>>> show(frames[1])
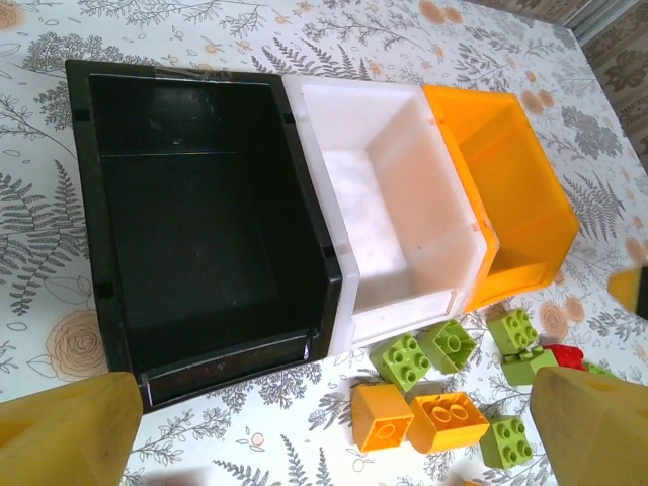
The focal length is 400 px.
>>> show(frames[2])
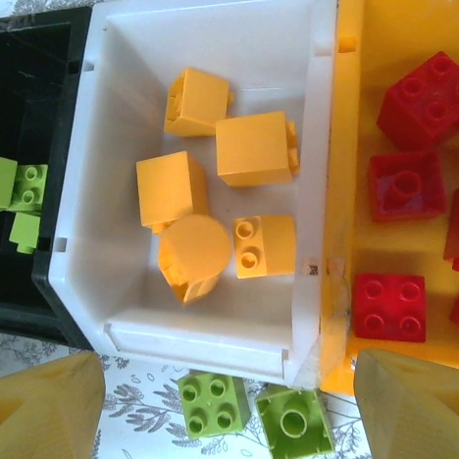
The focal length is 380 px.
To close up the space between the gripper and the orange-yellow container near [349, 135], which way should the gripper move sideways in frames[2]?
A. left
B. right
B. right
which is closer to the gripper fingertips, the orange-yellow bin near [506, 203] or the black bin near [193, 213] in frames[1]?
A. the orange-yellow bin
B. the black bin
B. the black bin
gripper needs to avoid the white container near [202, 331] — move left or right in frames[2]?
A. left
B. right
B. right
